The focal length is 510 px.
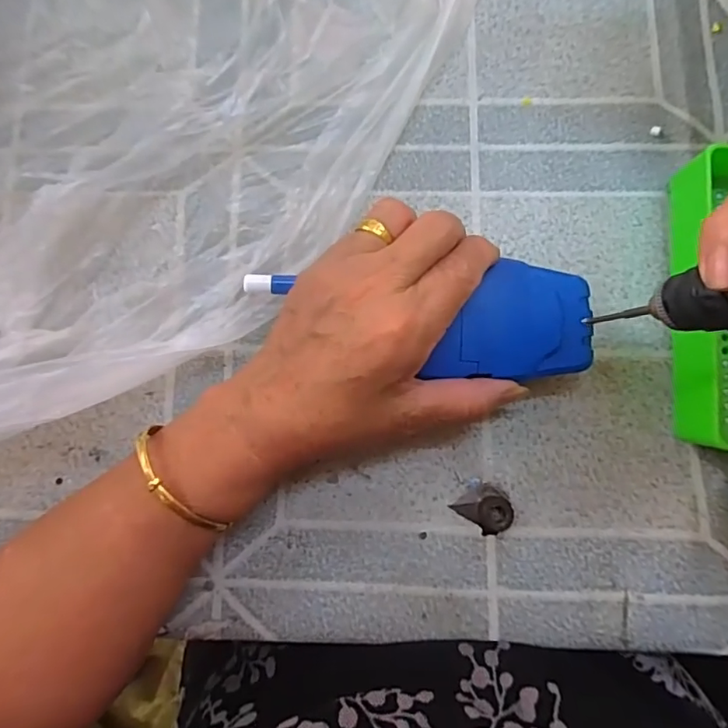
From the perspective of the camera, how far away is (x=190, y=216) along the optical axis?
27.3 centimetres

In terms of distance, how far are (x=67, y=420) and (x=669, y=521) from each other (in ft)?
1.025

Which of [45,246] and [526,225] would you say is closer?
[45,246]

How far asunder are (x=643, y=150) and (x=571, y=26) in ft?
0.276

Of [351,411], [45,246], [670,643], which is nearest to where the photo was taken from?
[351,411]

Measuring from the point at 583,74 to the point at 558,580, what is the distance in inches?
10.76

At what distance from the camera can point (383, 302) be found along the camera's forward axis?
0.207 meters

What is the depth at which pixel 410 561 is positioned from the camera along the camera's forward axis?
10.70 inches

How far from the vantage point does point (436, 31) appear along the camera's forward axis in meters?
0.256

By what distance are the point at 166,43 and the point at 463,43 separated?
0.571 feet

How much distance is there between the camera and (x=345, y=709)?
23.0 centimetres

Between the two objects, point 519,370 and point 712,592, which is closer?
point 519,370

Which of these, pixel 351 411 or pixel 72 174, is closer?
pixel 351 411

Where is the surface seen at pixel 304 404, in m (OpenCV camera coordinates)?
(-0.026, 0.015, 0.214)

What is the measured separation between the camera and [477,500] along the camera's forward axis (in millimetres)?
275

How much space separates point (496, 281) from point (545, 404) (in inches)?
2.96

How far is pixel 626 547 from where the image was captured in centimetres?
28.0

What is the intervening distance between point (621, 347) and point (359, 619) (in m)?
0.193

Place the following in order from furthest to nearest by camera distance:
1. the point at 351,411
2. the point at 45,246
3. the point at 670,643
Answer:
the point at 670,643
the point at 45,246
the point at 351,411

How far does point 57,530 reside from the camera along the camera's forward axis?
221 millimetres

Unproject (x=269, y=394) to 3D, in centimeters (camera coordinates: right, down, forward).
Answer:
(-4.2, 1.2, 21.9)

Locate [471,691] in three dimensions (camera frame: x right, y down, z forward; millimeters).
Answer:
(45, 142, 251)

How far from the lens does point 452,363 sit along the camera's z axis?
0.808 feet
